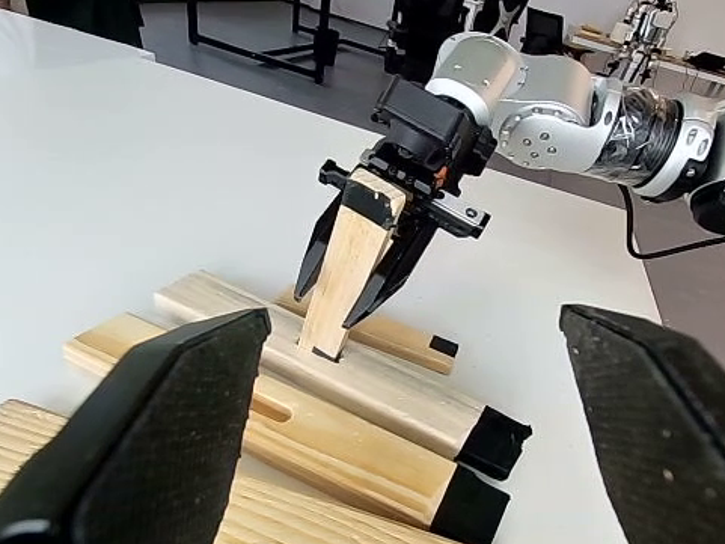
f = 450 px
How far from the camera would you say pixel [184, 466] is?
Maybe 69 mm.
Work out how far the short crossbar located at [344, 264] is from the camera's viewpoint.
About 243 mm.
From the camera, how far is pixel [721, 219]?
About 290 mm from the camera.
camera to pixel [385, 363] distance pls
288 mm.
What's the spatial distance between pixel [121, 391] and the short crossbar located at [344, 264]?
Somewhere around 181 mm.
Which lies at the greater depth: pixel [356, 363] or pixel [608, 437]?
pixel [356, 363]
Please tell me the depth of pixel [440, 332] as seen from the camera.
Approximately 348 mm.
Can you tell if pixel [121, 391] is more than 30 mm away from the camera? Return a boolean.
true
